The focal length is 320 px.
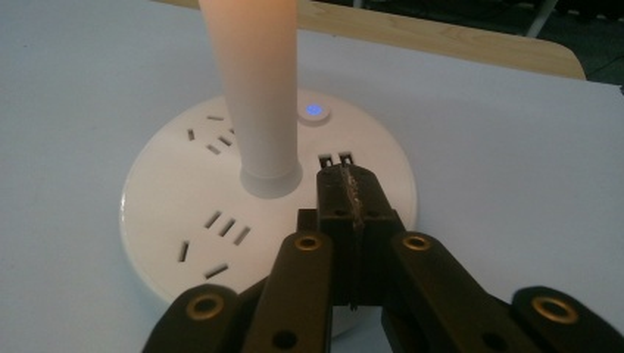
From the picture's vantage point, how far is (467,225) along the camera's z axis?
0.502 feet

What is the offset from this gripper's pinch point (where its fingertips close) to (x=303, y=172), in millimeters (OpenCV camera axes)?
(-12, -8, 17)

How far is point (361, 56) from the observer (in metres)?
0.24

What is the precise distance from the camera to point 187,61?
0.23 metres

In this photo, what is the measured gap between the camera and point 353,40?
25.3cm

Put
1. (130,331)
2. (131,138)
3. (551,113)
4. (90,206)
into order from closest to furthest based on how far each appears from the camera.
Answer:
(130,331) < (90,206) < (131,138) < (551,113)

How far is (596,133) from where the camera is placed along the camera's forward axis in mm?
194

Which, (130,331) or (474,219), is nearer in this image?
(130,331)

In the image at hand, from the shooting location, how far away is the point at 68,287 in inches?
5.01

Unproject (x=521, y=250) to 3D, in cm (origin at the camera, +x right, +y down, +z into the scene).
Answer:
(9.6, 3.4, 14.5)

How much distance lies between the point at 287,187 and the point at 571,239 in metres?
0.14

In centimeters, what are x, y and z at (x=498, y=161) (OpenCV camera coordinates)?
(10.4, -0.8, 17.8)

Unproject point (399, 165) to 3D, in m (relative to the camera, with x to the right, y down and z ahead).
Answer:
(0.037, -0.005, 0.135)

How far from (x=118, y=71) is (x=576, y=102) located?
12.21 inches

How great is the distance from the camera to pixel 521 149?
0.605 ft

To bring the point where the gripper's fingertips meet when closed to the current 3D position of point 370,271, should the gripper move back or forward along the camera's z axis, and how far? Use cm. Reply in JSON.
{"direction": "back", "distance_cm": 3.5}

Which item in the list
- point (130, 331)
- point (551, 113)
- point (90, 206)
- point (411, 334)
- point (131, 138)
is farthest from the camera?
point (551, 113)

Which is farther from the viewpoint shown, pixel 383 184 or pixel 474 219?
pixel 474 219

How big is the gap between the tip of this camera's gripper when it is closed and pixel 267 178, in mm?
26

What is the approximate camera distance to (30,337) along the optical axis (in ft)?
0.38

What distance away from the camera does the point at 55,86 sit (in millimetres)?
206

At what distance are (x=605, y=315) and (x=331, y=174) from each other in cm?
12.9

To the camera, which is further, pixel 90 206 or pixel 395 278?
pixel 90 206

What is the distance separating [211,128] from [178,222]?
0.05m

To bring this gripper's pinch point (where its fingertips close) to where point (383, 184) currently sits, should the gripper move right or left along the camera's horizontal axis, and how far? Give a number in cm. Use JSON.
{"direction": "right", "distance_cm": 2.0}

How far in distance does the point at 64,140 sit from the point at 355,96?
17.2 cm

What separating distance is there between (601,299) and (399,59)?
18.3 cm
